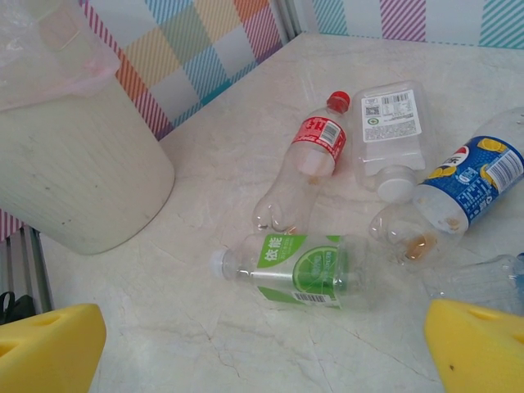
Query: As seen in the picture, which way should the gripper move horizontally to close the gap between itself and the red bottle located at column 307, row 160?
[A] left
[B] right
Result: B
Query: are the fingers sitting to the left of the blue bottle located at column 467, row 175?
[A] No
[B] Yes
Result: B
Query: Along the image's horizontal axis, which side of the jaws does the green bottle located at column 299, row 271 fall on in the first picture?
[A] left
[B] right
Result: B
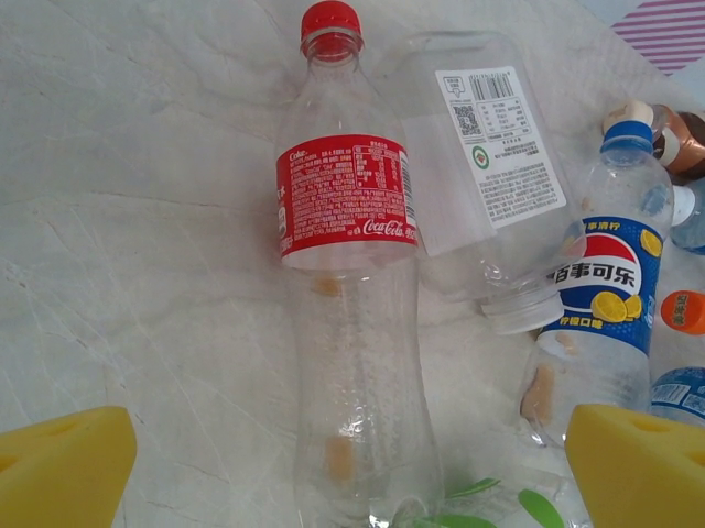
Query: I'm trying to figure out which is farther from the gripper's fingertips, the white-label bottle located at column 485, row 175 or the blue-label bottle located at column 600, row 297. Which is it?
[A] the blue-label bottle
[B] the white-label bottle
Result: A
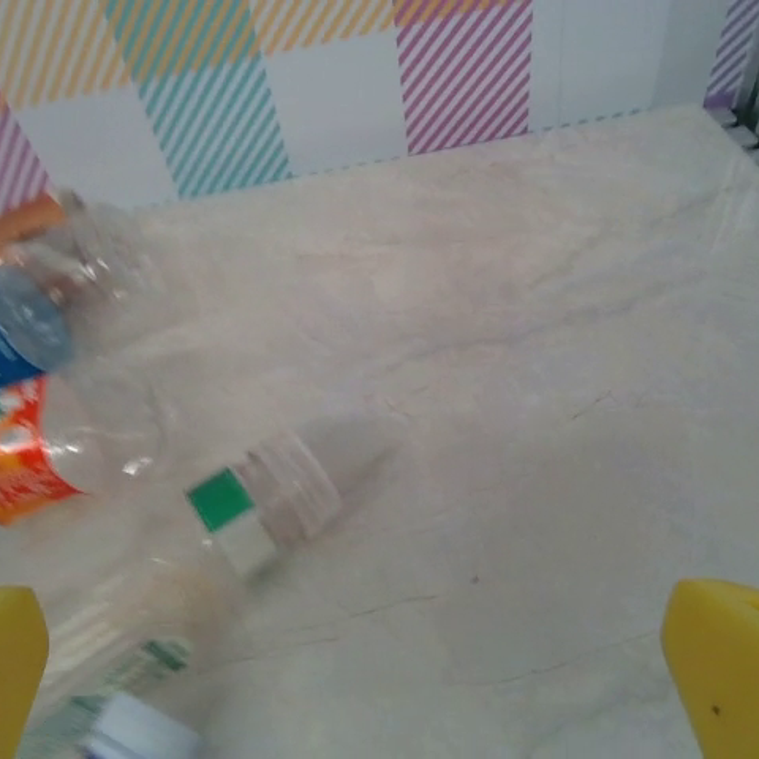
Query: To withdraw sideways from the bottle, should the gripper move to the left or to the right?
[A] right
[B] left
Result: A
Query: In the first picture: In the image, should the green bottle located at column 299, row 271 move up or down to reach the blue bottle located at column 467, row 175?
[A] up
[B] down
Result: A
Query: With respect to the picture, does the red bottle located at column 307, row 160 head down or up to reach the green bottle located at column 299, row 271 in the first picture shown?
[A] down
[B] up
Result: A
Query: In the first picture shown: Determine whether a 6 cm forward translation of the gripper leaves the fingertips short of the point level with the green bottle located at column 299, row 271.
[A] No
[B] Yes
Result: B
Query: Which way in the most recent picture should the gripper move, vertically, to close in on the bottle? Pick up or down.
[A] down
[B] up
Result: A
